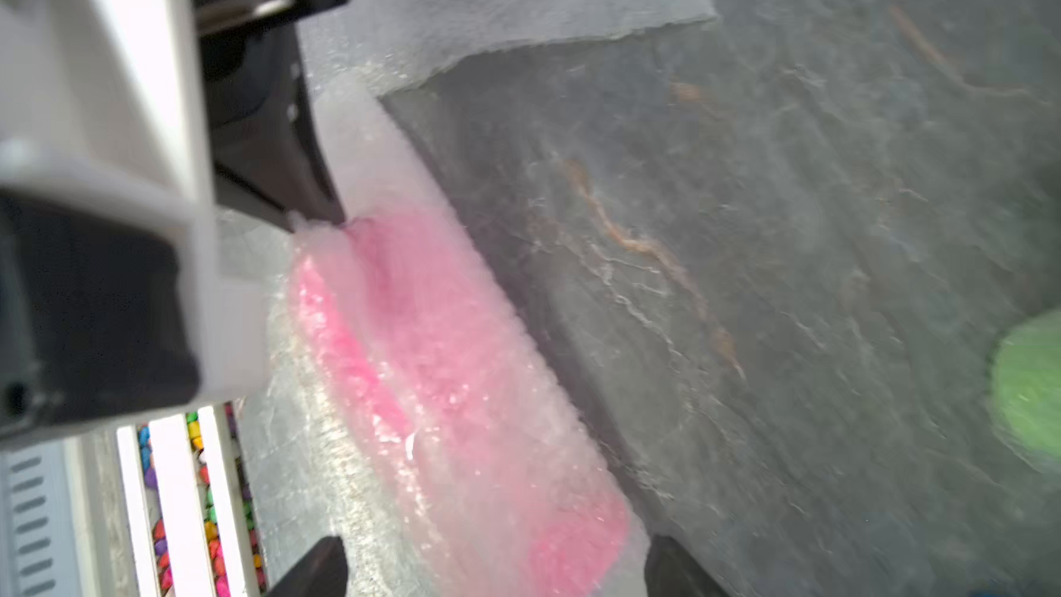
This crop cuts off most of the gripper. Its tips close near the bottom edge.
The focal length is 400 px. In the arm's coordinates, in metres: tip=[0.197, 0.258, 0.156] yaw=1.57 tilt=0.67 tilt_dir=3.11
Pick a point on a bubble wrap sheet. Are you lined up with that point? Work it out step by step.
Bubble wrap sheet: pixel (400, 33)
Spot straight below the gripper: (488, 481)
Gap right in the image ≈ -0.066 m
Gap up in the image ≈ 0.280 m
Image right, in the arm's axes = (cos(yaw), sin(yaw)) = (cos(1.57), sin(1.57)) = (0.001, 1.000)
Image up, in the arm's axes = (-sin(yaw), cos(yaw)) = (-1.000, 0.001)
Move = gap right * image right + gap up * image up = -0.066 * (0.001, 1.000) + 0.280 * (-1.000, 0.001) = (-0.280, -0.066) m
Goal = tip + move = (0.197, 0.258) + (-0.280, -0.066) = (-0.083, 0.192) m
Distance to move = sqrt((-0.280)^2 + (-0.066)^2) = 0.288 m
Lined up (within 0.02 m)? 0.288 >= 0.02, so no
